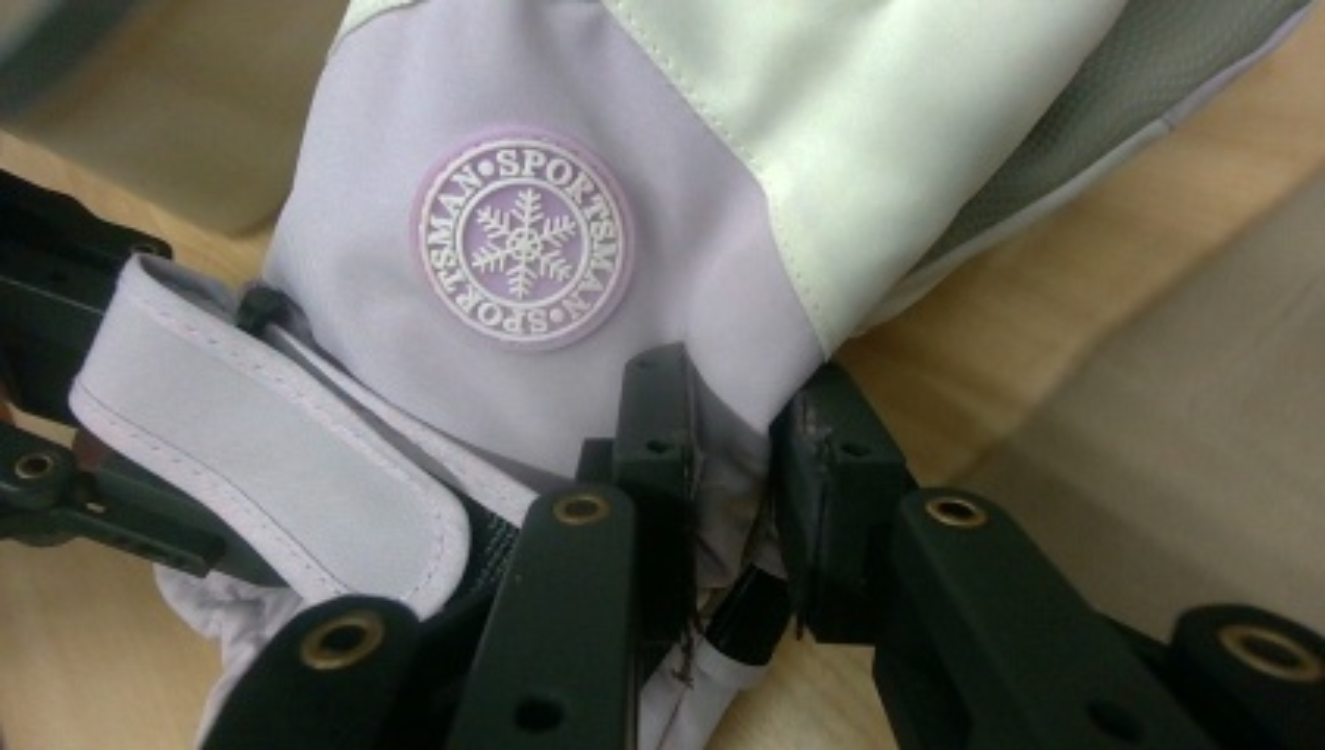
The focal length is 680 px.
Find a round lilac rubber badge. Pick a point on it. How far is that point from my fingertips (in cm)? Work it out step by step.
Where the fingertips would meet: pixel (715, 414), depth ≈ 11.2 cm
Round lilac rubber badge: pixel (523, 239), depth ≈ 9.3 cm
Forward = object depth - fingertip depth = 9.3 - 11.2 = -1.9 cm
Right of the fingertips ≈ -2.8 cm
Down from the fingertips ≈ -2.5 cm
Straight-line distance = √(forward² + right² + down²) = √((-1.9)² + (-2.8)² + (-2.5)²) = 4.2 cm
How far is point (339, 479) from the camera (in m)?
0.096
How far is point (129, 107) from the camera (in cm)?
20.2
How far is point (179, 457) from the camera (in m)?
0.109
